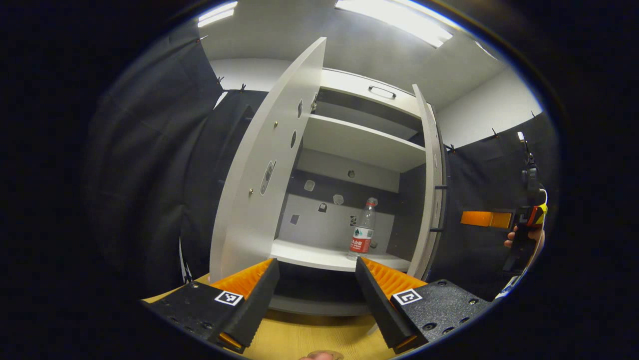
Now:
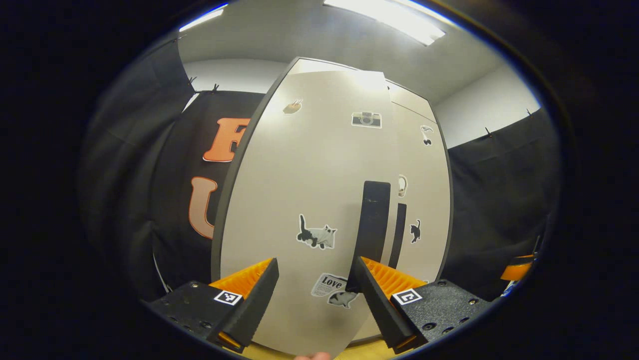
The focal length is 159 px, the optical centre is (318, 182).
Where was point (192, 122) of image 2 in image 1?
[224, 118]
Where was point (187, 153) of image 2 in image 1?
[220, 146]
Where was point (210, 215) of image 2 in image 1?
hidden
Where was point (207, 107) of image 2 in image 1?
[237, 105]
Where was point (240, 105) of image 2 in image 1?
hidden
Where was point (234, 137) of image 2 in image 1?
hidden
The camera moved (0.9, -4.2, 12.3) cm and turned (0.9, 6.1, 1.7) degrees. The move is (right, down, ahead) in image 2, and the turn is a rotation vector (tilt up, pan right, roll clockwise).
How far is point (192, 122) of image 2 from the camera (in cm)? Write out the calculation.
Same point in image 1: (224, 118)
Lens distortion: too large to triangulate
Depth: about 64.5 cm
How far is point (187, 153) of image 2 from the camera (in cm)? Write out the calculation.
Same point in image 1: (220, 146)
Lens distortion: too large to triangulate
Depth: about 60.7 cm
